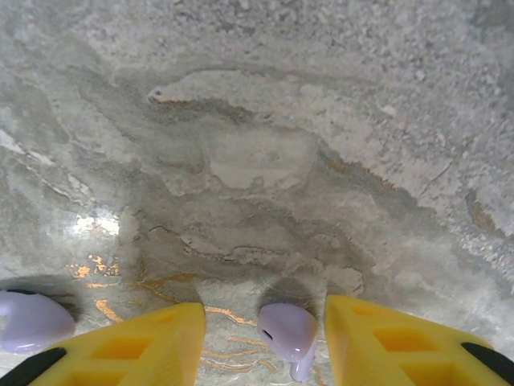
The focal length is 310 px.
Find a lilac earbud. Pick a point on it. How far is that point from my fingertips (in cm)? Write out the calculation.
Where the fingertips would meet: at (261, 312), depth ~ 9.3 cm
Lilac earbud: at (286, 326), depth ~ 8.6 cm
Ahead = object depth - fingertip depth = 8.6 - 9.3 = -0.7 cm
Right of the fingertips ~ 0.7 cm
Down from the fingertips ~ 0.1 cm
Distance = sqrt(ahead**2 + right**2 + down**2) = sqrt((-0.7)**2 + 0.7**2 + 0.1**2) = 1.0 cm
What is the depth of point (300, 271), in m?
0.087
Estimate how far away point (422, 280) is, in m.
0.092
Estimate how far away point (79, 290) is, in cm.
8.6
